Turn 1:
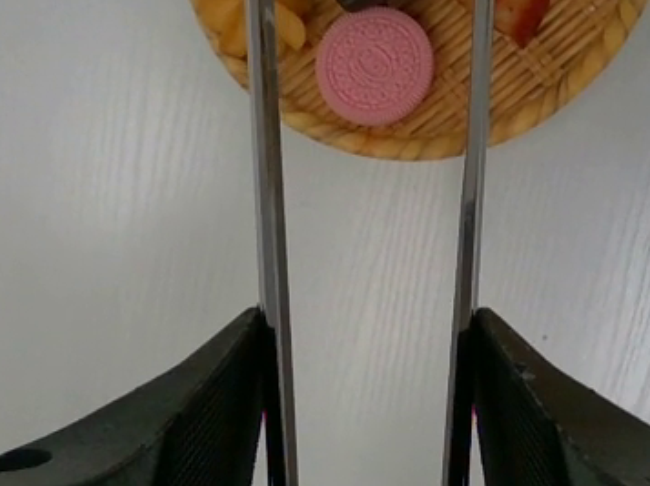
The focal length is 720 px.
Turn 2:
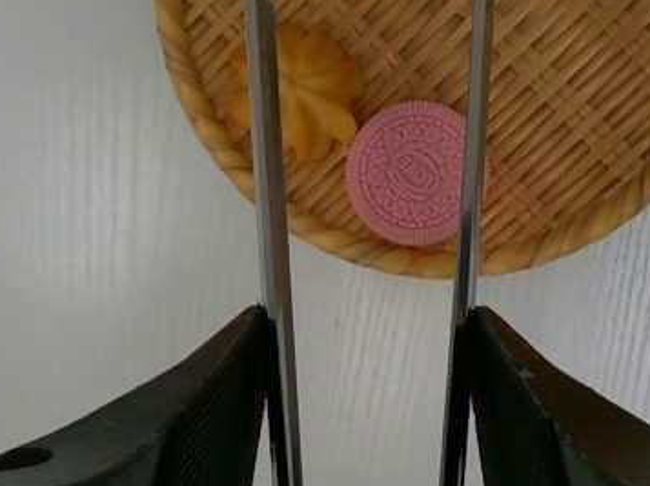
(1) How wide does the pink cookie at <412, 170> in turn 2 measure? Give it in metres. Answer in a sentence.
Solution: To fit around the pink cookie at <412, 170> in turn 2, the fingers should spread 0.035 m.
